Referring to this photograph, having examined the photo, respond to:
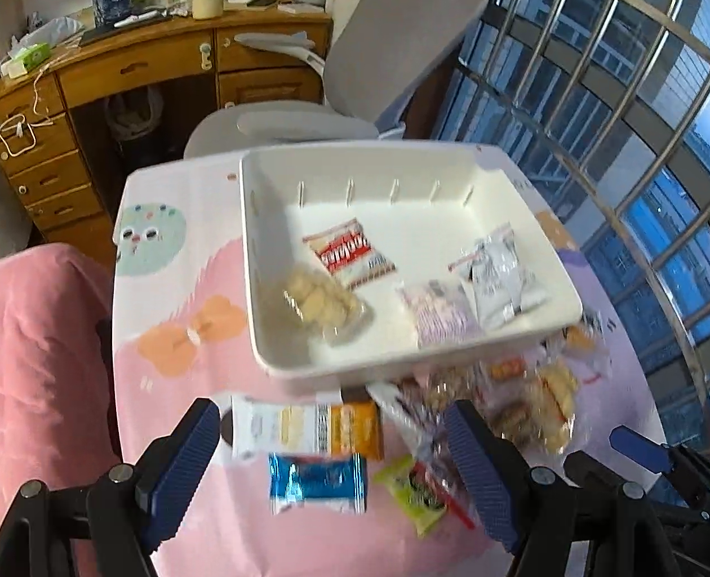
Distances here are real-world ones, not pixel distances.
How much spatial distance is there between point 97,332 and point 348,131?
62.0cm

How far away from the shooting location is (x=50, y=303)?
41.3 cm

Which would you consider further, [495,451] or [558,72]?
[558,72]

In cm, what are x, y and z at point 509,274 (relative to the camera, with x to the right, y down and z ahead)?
(16.2, -1.7, 34.0)

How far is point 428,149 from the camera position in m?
0.39

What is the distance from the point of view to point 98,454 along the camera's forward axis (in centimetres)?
42.0

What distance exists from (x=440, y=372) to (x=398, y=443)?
74 millimetres

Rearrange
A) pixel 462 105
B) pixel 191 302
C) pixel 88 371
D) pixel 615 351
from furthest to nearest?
pixel 462 105 > pixel 88 371 > pixel 615 351 > pixel 191 302

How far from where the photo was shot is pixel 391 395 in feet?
0.96

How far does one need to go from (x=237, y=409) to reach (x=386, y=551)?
0.18 metres

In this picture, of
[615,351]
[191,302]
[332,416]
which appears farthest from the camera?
[615,351]

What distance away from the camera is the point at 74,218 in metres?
1.00

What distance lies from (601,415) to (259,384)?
408 mm

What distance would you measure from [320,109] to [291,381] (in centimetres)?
90.5

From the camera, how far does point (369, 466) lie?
26.9 cm

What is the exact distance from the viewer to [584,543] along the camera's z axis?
0.24 m

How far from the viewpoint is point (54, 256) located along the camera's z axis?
1.479ft

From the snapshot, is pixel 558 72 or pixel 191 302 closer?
pixel 191 302

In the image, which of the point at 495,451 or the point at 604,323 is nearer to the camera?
the point at 495,451

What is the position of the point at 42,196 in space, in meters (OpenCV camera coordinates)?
(-1.113, -0.364, 0.843)

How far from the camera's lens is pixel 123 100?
1039 millimetres

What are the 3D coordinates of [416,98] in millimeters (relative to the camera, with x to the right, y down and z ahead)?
(178, -532, 863)

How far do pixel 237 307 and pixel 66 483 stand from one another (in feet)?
1.29
